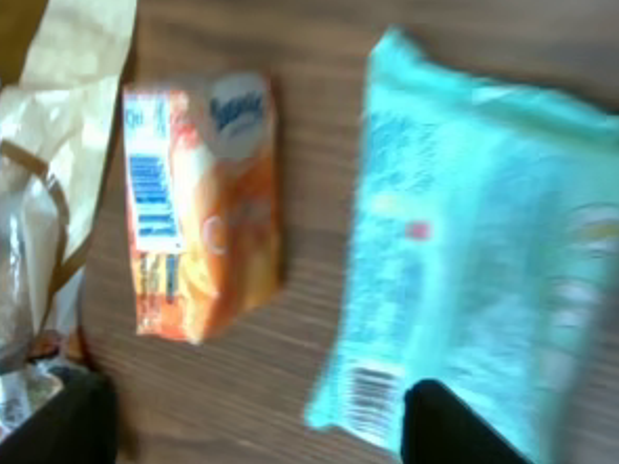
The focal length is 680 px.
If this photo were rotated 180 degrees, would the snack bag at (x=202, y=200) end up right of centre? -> yes
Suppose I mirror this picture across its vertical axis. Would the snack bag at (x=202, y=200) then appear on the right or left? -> right
